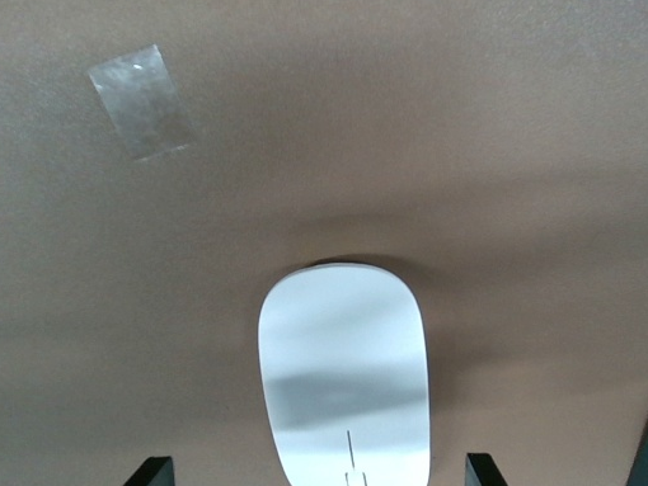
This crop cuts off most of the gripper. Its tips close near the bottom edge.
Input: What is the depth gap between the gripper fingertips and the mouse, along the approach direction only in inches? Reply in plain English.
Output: The mouse: 0.5 inches.
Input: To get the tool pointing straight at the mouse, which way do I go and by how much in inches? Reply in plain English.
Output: 0.3 inches to the right and 0.7 inches up should do it.
